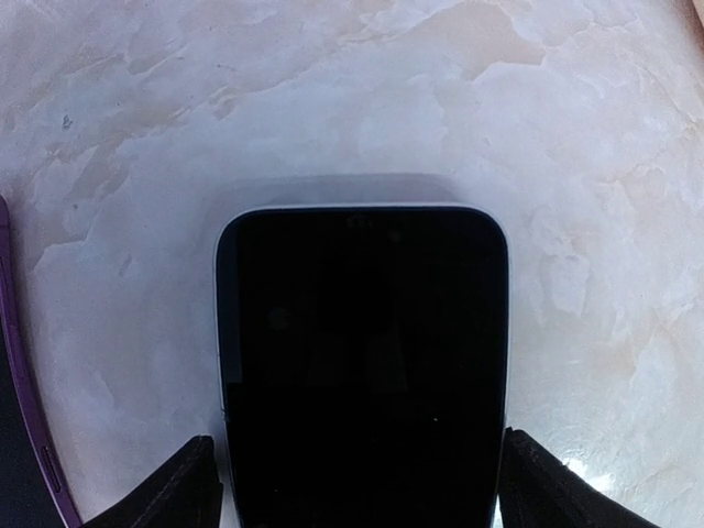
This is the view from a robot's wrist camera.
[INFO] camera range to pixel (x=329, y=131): 9.9 cm.
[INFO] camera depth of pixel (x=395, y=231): 8.8 cm.
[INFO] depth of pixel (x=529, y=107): 10.0 cm.
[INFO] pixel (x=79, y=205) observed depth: 9.8 cm.
